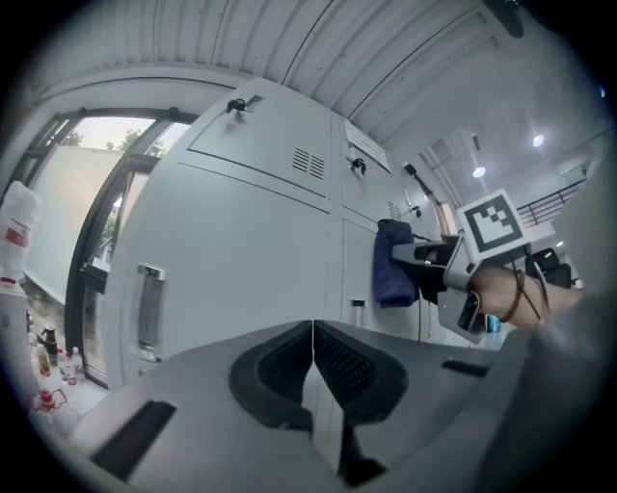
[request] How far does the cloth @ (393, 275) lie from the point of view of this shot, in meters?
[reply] Maybe 0.211 meters.
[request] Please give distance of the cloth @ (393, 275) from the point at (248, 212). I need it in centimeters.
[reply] About 23.8 centimeters apart.
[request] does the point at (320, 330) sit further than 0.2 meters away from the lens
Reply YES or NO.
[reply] NO
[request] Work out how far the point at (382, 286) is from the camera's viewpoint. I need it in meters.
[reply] It's 0.217 meters away.
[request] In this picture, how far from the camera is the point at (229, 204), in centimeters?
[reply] The depth is 17.8 centimeters.
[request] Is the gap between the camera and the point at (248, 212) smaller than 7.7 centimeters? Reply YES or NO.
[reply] NO
